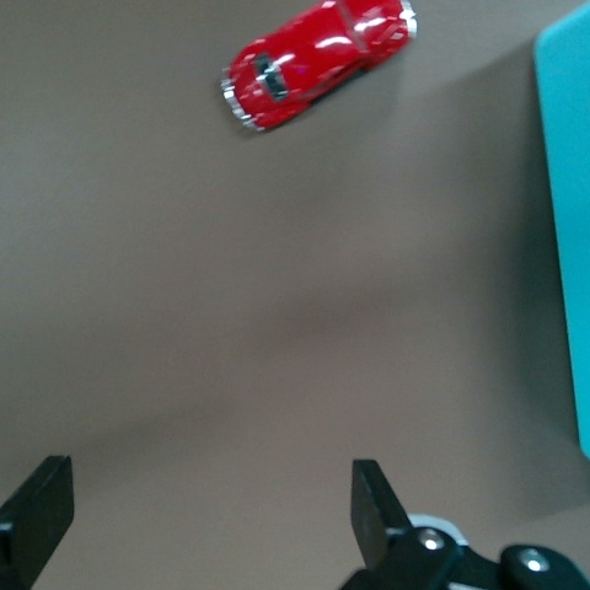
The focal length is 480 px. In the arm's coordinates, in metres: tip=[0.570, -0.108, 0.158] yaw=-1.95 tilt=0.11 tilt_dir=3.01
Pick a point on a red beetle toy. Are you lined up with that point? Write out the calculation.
Red beetle toy: pixel (338, 39)
Spot straight below the gripper: (222, 332)
Offset right in the image ≈ 0.065 m
Offset up in the image ≈ 0.174 m
Image right, in the arm's axes = (cos(yaw), sin(yaw)) = (cos(-1.95), sin(-1.95)) = (-0.370, -0.929)
Image up, in the arm's axes = (-sin(yaw), cos(yaw)) = (0.929, -0.370)
Move = offset right * image right + offset up * image up = 0.065 * (-0.370, -0.929) + 0.174 * (0.929, -0.370) = (0.138, -0.125) m
Target = tip + move = (0.570, -0.108) + (0.138, -0.125) = (0.708, -0.233) m
Distance to move = sqrt(0.138^2 + (-0.125)^2) = 0.186 m
Lined up (within 0.02 m)? 0.186 >= 0.02, so no
